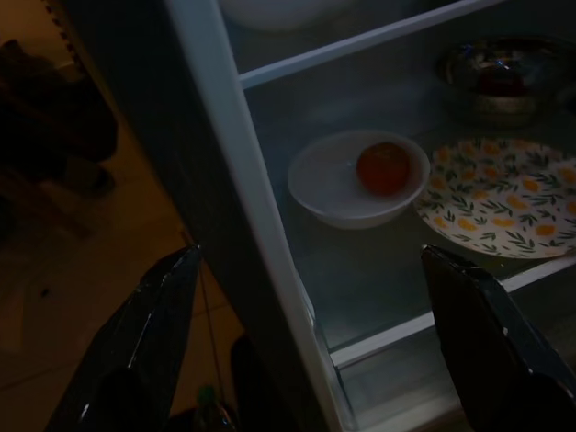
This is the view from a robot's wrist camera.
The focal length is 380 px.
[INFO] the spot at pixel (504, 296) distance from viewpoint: 0.076m
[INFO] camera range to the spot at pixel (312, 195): 0.439m
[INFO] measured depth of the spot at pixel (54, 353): 0.844m
